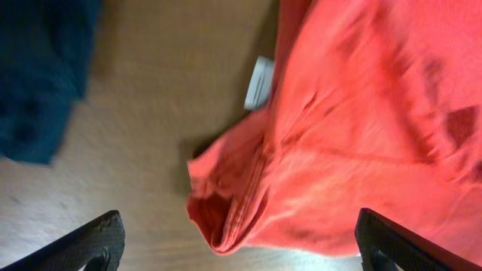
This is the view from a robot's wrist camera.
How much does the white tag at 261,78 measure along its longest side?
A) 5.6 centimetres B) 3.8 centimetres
B) 3.8 centimetres

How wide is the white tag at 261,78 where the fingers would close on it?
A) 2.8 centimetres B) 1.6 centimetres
B) 1.6 centimetres

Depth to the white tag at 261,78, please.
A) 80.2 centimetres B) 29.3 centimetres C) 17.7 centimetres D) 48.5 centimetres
C) 17.7 centimetres

